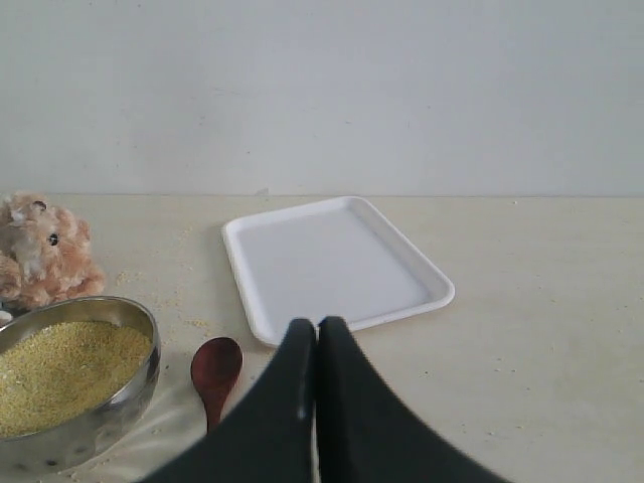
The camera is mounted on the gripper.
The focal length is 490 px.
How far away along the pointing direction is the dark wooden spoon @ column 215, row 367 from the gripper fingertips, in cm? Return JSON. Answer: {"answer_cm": 23.4}
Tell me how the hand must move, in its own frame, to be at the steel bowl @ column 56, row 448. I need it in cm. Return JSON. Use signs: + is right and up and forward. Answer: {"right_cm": -15.3, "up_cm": -15.7, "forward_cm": 13.0}
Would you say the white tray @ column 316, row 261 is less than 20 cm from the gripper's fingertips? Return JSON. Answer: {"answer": false}
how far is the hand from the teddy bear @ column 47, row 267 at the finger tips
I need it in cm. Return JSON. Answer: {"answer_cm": 39.3}
